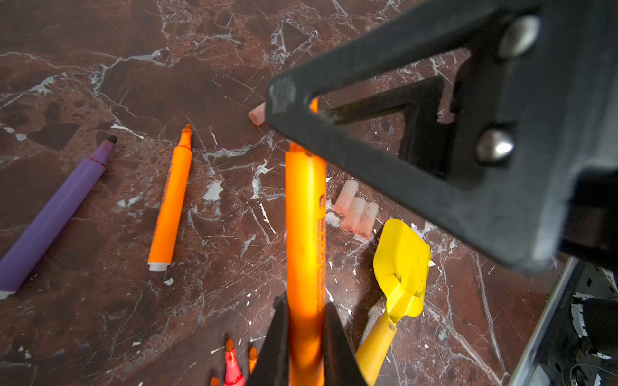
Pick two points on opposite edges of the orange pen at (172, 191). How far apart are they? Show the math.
True size ≈ 12.2 cm
Edge pixels: (157, 271), (186, 124)
Size in the image = √((186 - 157)² + (271 - 124)²) = 150 px
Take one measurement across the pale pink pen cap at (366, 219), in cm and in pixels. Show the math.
True size ≈ 3.8 cm
Edge pixels: (361, 237), (373, 202)
Size in the image = √((373 - 361)² + (237 - 202)²) = 37 px
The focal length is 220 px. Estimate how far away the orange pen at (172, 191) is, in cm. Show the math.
Depth = focal length · true size / size in the image = 220 · 12.2 / 150 = 17.9 cm
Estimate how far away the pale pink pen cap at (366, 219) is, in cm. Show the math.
Depth = focal length · true size / size in the image = 220 · 3.8 / 37 = 22.6 cm
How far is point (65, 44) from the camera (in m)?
0.201
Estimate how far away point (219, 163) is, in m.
0.214
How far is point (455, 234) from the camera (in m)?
0.053
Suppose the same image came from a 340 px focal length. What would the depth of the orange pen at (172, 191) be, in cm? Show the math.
Depth = focal length · true size / size in the image = 340 · 12.2 / 150 = 27.7 cm
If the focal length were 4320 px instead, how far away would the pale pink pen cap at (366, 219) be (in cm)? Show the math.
Depth = focal length · true size / size in the image = 4320 · 3.8 / 37 = 443.7 cm
